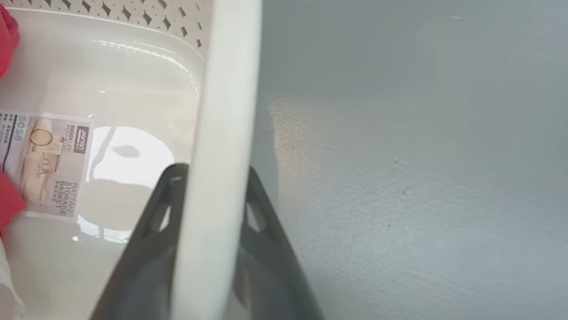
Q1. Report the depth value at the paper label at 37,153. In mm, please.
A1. 234

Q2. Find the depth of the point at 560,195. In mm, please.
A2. 236

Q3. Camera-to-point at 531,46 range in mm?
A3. 249

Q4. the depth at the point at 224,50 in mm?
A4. 85

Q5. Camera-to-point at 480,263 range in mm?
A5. 231

